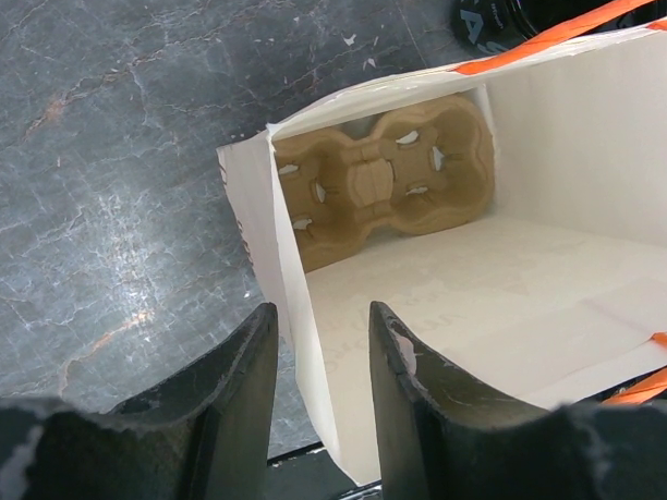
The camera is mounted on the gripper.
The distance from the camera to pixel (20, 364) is 36.1 cm.
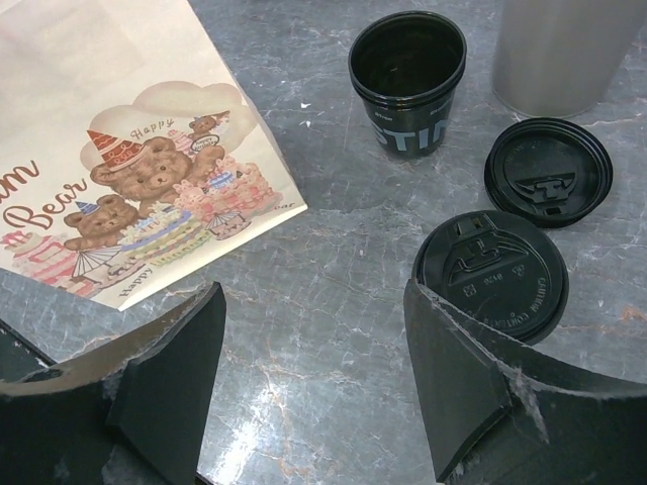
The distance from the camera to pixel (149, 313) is 41.6 cm.
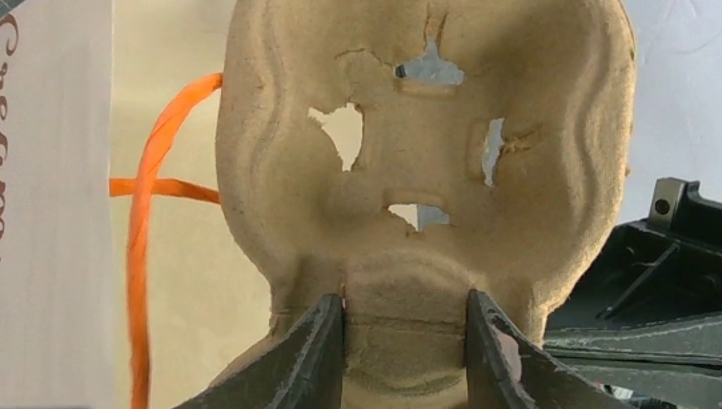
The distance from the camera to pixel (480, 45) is 16.3 cm.
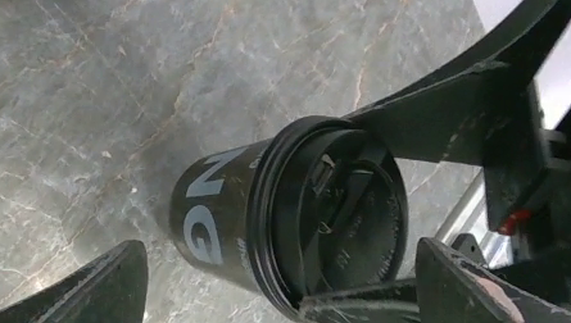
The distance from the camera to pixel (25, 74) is 27.0 cm.
